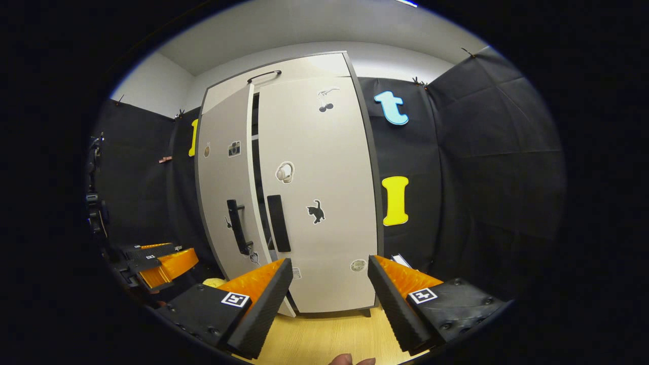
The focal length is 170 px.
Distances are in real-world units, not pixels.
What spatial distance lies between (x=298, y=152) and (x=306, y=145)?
2.6 centimetres

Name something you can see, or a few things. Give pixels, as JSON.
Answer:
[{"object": "light wooden floor", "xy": [329, 339]}]

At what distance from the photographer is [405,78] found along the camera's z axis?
0.880 metres

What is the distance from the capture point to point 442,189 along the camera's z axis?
88.7cm

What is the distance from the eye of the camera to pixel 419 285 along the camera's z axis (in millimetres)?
72

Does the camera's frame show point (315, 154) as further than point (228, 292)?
Yes

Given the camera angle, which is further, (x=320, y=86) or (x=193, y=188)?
(x=193, y=188)

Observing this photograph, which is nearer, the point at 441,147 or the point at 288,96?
the point at 288,96

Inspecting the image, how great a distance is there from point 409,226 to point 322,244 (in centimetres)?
77.9

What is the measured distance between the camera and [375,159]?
0.372 meters

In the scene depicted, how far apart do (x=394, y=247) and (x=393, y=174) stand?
534mm

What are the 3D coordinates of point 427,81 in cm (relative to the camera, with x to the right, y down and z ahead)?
(82.1, -95.6, 84.1)

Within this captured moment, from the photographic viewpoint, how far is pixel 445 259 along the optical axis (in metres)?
0.781

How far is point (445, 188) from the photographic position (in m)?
0.852

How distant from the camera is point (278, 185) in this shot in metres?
0.378

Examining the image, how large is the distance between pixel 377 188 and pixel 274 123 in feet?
1.039

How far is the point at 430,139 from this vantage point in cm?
87.7

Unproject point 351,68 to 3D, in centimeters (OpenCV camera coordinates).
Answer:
(7.8, -40.8, 36.6)
